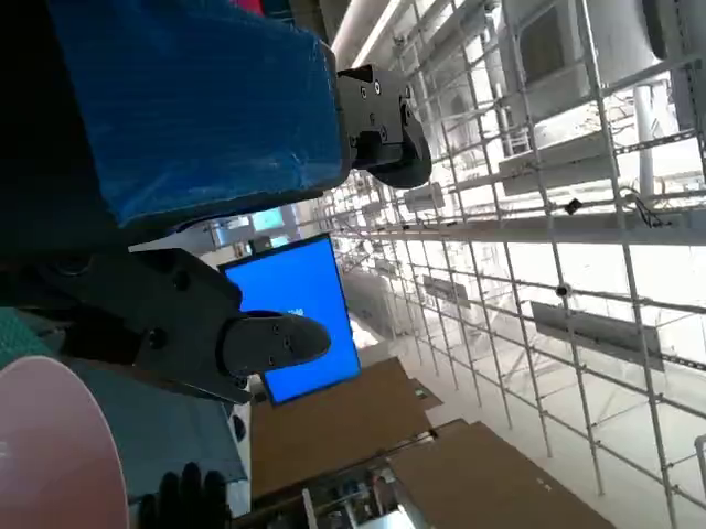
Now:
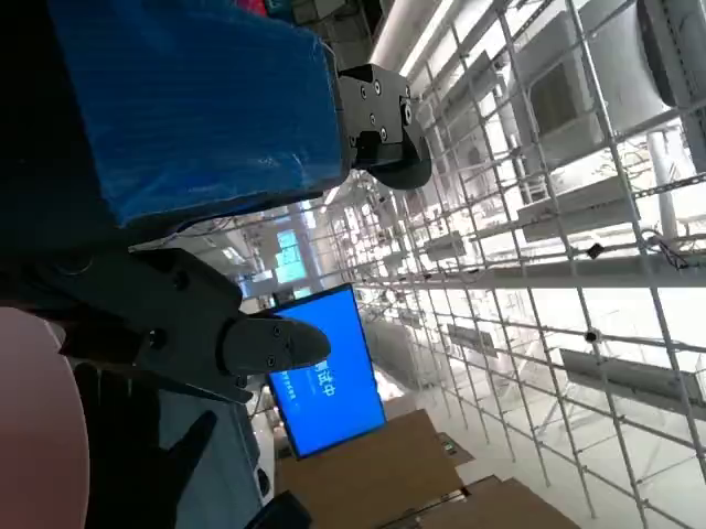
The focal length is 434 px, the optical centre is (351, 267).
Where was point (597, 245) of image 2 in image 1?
[575, 200]
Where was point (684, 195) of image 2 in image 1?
[663, 153]
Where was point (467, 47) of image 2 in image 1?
out of view
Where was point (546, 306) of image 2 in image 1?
[520, 260]
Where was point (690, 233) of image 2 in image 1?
[665, 191]
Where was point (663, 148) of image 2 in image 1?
[648, 103]
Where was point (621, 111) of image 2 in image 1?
[611, 62]
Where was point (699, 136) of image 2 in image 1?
[687, 91]
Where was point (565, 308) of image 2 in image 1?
[537, 262]
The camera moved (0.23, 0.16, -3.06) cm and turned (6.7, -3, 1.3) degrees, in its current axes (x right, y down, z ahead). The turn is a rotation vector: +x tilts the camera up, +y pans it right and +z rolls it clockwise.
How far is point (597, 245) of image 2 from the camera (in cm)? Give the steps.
In image 1: (575, 200)
Lens distortion: small
With the camera's turn undone = (575, 200) rotated by (-6.7, 3, -1.3) degrees = (601, 245)
Shift in x = 601 - 597 = 4 px, too small to triangulate
Depth ~ 273.2 cm
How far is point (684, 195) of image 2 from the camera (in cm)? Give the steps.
In image 1: (663, 153)
Lens distortion: small
With the camera's turn undone = (663, 153) rotated by (-6.7, 3, -1.3) degrees = (688, 195)
Shift in x = 688 - 684 = 4 px, too small to triangulate
Depth ~ 224.6 cm
